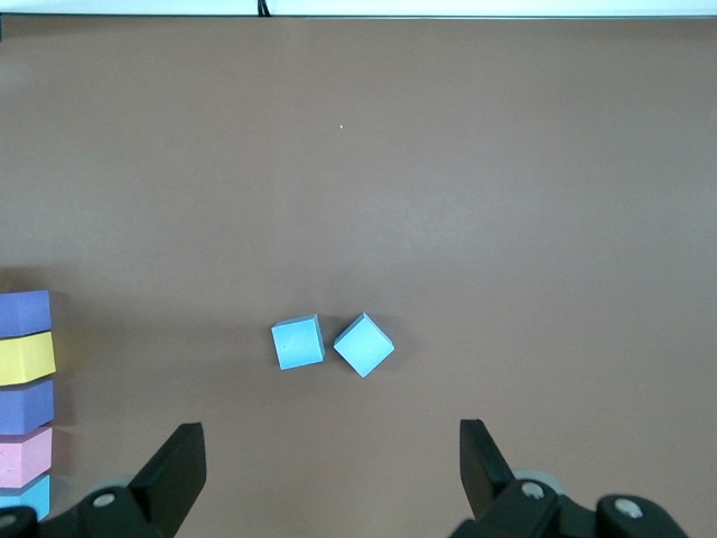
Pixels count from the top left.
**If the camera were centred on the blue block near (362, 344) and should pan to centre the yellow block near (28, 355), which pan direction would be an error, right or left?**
right

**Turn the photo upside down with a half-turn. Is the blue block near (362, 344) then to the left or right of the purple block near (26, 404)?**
left

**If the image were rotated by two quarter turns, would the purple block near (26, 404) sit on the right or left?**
right

